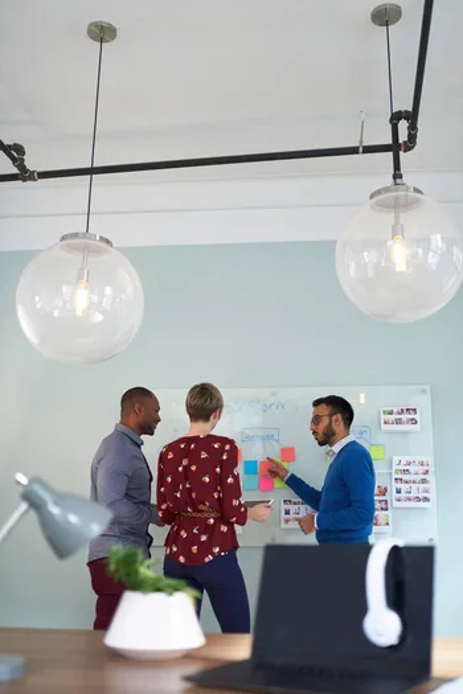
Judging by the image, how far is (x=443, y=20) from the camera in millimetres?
2716

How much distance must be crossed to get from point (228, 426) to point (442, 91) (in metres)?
2.00

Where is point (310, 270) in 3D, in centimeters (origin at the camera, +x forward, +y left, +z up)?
(398, -45, 44)

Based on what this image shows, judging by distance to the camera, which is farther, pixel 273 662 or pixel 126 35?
pixel 126 35

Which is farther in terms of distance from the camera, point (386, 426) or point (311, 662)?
point (386, 426)

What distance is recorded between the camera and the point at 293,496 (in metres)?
3.71

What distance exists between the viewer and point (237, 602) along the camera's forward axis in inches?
111

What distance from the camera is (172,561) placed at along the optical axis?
9.45ft

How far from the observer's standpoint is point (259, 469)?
3746mm

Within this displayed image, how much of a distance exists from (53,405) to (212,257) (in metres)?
1.25

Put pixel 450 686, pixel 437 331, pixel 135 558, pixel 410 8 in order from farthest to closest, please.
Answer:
1. pixel 437 331
2. pixel 410 8
3. pixel 135 558
4. pixel 450 686

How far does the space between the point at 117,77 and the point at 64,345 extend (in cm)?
154

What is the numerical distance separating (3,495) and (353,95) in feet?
9.27

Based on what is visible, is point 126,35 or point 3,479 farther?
point 3,479

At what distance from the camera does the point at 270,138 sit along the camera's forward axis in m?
3.61

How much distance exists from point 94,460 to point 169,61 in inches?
72.1

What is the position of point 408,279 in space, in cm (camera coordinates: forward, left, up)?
(192, -49, 19)

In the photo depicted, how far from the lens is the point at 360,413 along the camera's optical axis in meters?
3.74

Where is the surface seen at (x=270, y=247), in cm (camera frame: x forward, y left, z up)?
(403, -23, 58)

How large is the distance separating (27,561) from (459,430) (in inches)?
96.4

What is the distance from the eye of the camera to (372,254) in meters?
1.93

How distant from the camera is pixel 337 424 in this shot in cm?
337

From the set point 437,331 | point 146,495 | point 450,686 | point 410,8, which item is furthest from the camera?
point 437,331
